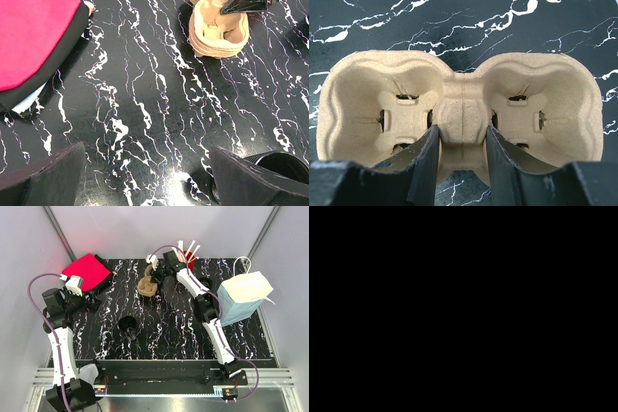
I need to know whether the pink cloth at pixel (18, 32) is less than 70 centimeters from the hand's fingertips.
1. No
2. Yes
2.
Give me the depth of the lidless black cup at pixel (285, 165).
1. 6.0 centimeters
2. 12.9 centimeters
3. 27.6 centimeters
3.
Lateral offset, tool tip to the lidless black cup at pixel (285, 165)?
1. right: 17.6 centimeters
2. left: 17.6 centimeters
1.
